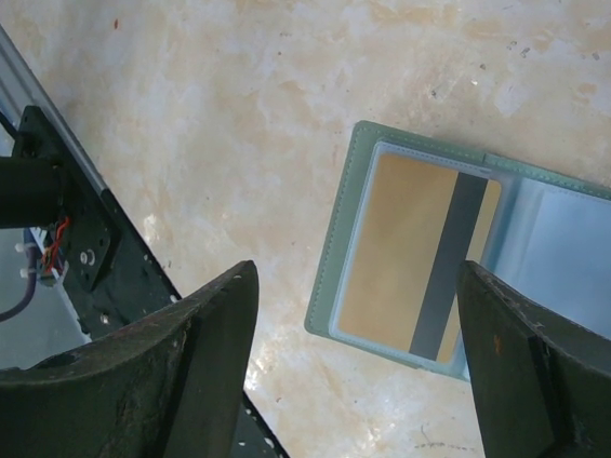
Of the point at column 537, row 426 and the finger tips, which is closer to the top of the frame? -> the finger tips
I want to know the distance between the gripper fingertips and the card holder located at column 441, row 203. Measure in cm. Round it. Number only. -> 7
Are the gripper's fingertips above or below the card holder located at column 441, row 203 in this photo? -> below
